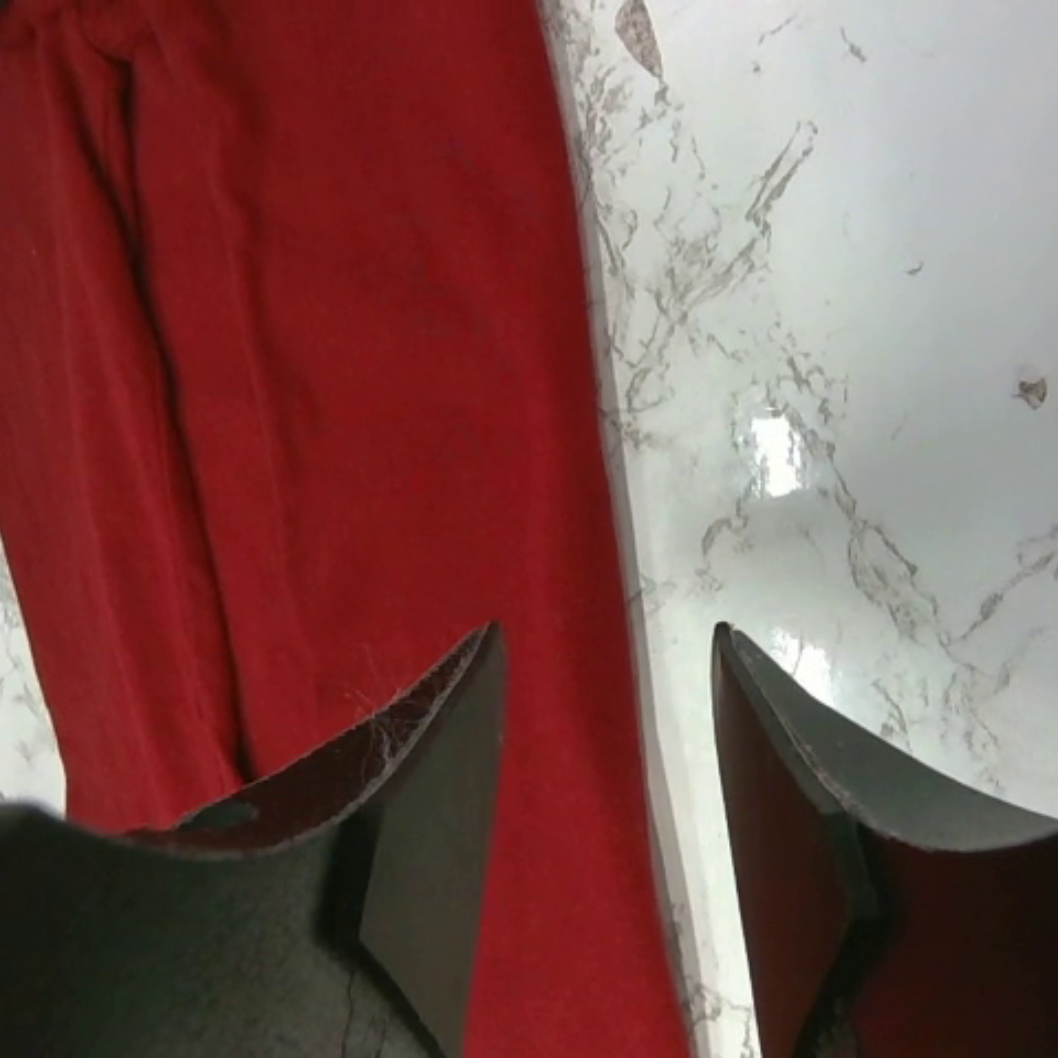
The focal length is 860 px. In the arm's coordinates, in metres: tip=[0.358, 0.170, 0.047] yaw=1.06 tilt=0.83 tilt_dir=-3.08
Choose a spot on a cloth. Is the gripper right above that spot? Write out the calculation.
Cloth: pixel (256, 258)
Going straight down, the gripper lands at: (692, 604)
Gap right in the picture: about -0.113 m
Gap up in the picture: about 0.074 m
Picture right, in the arm's axes = (cos(yaw), sin(yaw)) = (cos(1.06), sin(1.06)) = (0.489, 0.872)
Picture up, in the arm's axes = (-sin(yaw), cos(yaw)) = (-0.872, 0.489)
Move = gap right * picture right + gap up * picture up = -0.113 * (0.489, 0.872) + 0.074 * (-0.872, 0.489) = (-0.120, -0.062) m
Target = tip + move = (0.358, 0.170) + (-0.120, -0.062) = (0.238, 0.108) m
Length of the move = sqrt((-0.120)^2 + (-0.062)^2) = 0.135 m
Lined up (within 0.02 m)? 0.135 >= 0.02, so no
